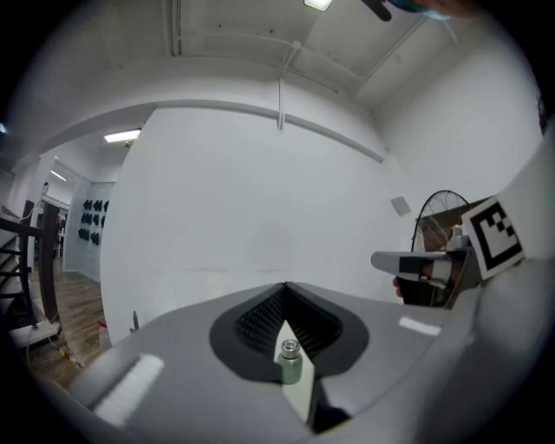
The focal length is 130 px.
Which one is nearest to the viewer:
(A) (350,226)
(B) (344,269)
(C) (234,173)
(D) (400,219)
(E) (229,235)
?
(E) (229,235)

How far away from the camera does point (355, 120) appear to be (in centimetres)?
116.5

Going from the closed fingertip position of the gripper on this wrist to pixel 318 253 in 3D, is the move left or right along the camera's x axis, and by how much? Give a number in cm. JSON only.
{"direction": "right", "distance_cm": 22.0}

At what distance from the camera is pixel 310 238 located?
28.52 inches

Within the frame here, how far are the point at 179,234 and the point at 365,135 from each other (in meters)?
1.857

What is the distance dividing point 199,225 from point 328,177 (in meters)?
0.854

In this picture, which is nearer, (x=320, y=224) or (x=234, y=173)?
(x=234, y=173)

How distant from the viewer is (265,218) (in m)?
0.671

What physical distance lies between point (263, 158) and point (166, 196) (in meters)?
0.575

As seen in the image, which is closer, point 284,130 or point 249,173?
point 249,173

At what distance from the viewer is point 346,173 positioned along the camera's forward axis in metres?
0.949

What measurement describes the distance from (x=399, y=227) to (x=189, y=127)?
1.983 meters

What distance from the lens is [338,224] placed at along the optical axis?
809 mm

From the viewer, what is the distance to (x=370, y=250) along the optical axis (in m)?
0.863

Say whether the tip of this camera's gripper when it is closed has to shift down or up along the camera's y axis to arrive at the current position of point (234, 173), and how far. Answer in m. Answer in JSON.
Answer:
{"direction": "up", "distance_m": 0.315}

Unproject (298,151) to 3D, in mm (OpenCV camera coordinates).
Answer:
(137, -485, 843)

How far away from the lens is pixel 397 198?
103.0 cm

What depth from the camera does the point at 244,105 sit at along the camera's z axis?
75.0 centimetres

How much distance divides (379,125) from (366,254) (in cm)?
184.4

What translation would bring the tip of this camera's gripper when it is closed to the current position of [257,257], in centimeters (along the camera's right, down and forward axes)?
(-11.4, 12.4, 50.7)

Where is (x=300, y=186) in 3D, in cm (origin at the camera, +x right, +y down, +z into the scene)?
(13.1, -20.7, 77.8)

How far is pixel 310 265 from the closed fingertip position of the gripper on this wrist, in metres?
0.636

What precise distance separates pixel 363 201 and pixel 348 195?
0.180 m

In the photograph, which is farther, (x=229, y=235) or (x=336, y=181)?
(x=336, y=181)

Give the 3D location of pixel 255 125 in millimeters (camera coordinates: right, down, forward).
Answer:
(-165, -667, 787)

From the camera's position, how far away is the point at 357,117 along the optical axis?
1.224 meters

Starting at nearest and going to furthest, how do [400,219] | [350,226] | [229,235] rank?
1. [229,235]
2. [350,226]
3. [400,219]
